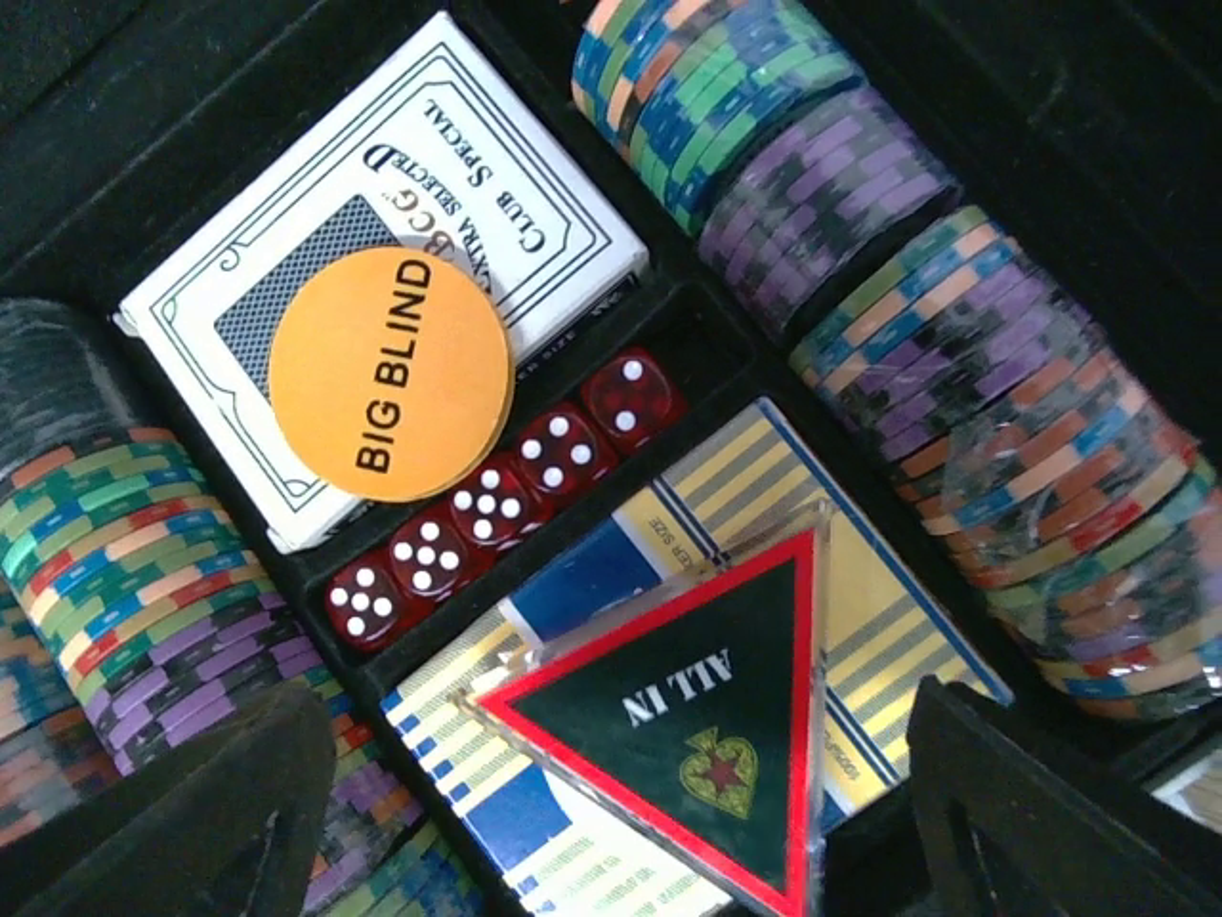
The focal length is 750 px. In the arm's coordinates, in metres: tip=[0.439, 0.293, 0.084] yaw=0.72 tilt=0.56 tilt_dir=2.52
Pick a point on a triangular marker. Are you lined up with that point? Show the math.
Triangular marker: pixel (680, 715)
Going straight down, the gripper lands at: (639, 691)
Offset right in the picture ~ 0.007 m
Offset up in the picture ~ -0.004 m
Picture right, in the arm's axes = (cos(yaw), sin(yaw)) = (cos(0.72), sin(0.72)) = (0.752, 0.659)
Picture up, in the arm's axes = (-sin(yaw), cos(yaw)) = (-0.659, 0.752)
Move = offset right * picture right + offset up * picture up = 0.007 * (0.752, 0.659) + (-0.004) * (-0.659, 0.752) = (0.008, 0.002) m
Target = tip + move = (0.439, 0.293) + (0.008, 0.002) = (0.447, 0.295) m
Length of the move = sqrt(0.008**2 + 0.002**2) = 0.008 m
Lined up (within 0.02 m)? 0.008 < 0.02, so yes
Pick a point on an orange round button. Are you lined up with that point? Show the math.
Orange round button: pixel (392, 363)
Going straight down, the gripper lands at: (639, 691)
Offset right in the picture ~ -0.046 m
Offset up in the picture ~ 0.055 m
Picture right, in the arm's axes = (cos(yaw), sin(yaw)) = (cos(0.72), sin(0.72)) = (0.752, 0.659)
Picture up, in the arm's axes = (-sin(yaw), cos(yaw)) = (-0.659, 0.752)
Move = offset right * picture right + offset up * picture up = -0.046 * (0.752, 0.659) + 0.055 * (-0.659, 0.752) = (-0.071, 0.011) m
Target = tip + move = (0.439, 0.293) + (-0.071, 0.011) = (0.368, 0.304) m
Length of the move = sqrt((-0.071)**2 + 0.011**2) = 0.072 m
Lined up (within 0.02 m)? 0.072 >= 0.02, so no
